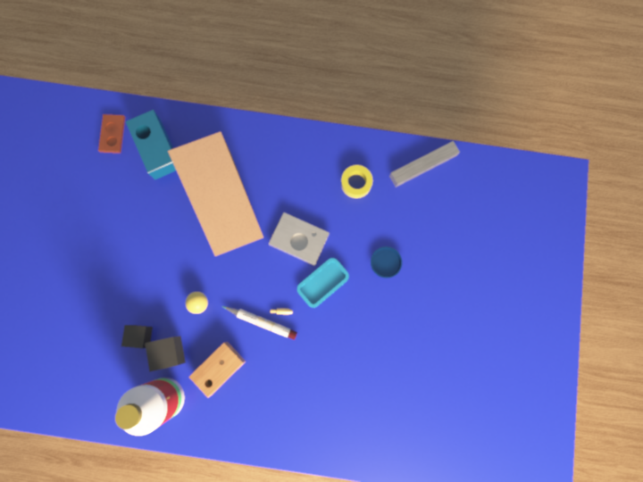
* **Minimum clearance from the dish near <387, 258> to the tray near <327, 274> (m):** 0.04
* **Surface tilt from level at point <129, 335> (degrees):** 0
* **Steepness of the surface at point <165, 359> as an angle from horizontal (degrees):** 0
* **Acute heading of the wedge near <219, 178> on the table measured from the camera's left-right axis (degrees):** 68
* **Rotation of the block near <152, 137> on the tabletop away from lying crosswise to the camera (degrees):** 64
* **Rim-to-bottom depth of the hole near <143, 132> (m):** 0.03
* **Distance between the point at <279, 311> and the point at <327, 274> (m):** 0.10
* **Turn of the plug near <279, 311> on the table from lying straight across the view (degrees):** 2
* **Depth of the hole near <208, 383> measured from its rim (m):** 0.02
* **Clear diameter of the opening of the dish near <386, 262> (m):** 0.05
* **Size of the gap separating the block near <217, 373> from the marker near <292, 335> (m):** 0.04
